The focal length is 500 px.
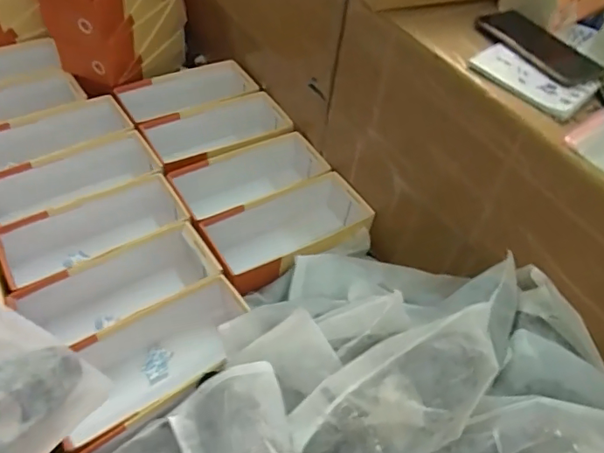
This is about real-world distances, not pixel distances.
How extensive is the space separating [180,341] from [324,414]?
13.45 inches

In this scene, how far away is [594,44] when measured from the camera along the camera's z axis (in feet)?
2.095

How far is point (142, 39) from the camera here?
109.0 cm

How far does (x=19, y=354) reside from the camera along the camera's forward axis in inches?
20.65

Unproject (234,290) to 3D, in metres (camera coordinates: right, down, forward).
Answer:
(-0.103, 0.098, 0.757)

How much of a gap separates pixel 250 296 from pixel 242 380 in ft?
0.813

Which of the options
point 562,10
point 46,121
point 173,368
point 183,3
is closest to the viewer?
point 562,10

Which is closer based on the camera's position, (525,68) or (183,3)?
(525,68)

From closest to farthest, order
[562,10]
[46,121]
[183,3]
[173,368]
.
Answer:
[562,10] → [173,368] → [46,121] → [183,3]

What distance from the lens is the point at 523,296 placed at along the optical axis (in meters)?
0.593

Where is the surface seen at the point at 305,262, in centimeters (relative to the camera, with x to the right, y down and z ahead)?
(0.5, 5.5, 74.3)

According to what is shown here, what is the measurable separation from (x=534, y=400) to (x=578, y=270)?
0.602 feet

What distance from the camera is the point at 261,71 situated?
47.03 inches

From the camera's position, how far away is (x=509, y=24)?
0.690 meters

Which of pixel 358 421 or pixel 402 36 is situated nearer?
pixel 358 421

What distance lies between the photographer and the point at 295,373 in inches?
22.26

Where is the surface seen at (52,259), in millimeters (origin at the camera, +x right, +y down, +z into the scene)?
(-434, 57, 857)

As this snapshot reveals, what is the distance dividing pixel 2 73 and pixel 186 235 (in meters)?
0.656

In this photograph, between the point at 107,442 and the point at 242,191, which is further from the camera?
the point at 242,191

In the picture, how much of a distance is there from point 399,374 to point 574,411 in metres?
0.166

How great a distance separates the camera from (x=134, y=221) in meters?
0.885

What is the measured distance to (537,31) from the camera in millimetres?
680

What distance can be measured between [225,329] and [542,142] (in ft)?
1.437
